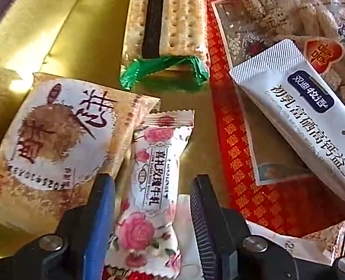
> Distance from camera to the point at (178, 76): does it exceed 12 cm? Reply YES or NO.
YES
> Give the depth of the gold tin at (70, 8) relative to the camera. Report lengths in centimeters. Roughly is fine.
Roughly 20 cm
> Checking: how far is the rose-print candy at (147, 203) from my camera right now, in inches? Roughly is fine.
Roughly 5 in
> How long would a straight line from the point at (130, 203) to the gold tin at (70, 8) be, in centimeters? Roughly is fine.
Roughly 15 cm
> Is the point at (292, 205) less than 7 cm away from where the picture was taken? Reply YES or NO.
NO
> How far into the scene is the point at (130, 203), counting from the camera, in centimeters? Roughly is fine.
Roughly 13 cm
